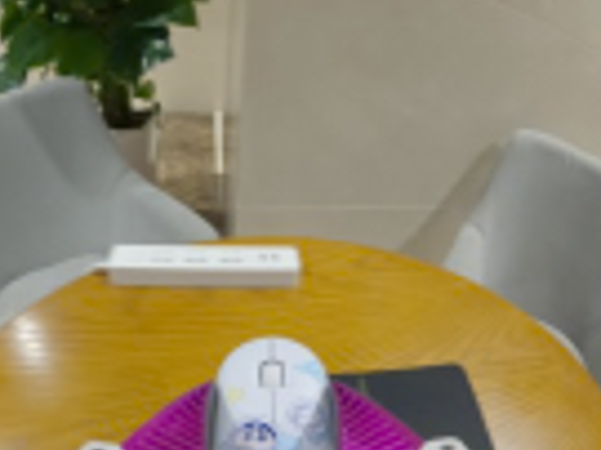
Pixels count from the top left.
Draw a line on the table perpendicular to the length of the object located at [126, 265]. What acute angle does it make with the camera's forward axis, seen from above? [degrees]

7

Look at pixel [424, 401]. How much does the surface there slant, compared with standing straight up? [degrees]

90

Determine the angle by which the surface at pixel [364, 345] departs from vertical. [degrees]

90

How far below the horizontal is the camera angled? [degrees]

33

